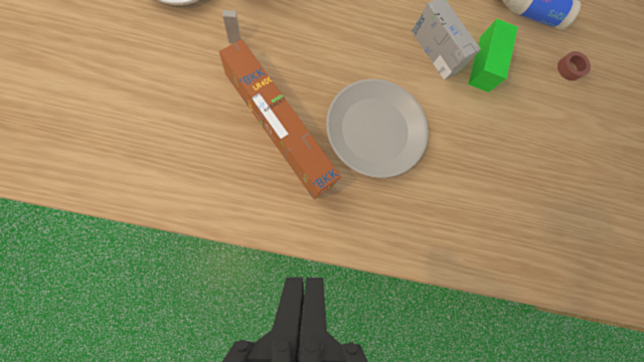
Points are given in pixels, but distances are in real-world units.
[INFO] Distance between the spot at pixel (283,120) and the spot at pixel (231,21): 0.173 m
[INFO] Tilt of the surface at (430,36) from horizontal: 90°
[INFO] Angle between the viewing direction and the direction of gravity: 14°
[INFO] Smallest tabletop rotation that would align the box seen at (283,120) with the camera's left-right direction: 54°
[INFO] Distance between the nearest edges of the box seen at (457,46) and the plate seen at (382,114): 0.078 m
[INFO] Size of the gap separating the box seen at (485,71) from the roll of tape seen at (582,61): 0.114 m
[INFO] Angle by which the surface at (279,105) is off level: 0°
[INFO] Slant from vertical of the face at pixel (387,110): 90°
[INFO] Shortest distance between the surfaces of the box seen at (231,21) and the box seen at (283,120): 0.035 m
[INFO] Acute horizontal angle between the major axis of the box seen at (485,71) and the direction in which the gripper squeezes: 72°
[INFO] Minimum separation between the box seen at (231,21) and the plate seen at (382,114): 0.176 m
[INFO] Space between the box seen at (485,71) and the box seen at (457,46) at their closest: 0.022 m
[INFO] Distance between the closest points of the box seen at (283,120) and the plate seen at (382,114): 0.027 m
